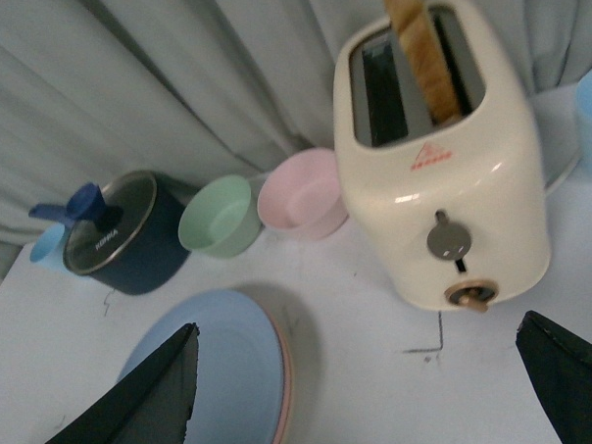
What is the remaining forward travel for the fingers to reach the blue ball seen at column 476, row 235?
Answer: No blue ball in view, so I can't say.
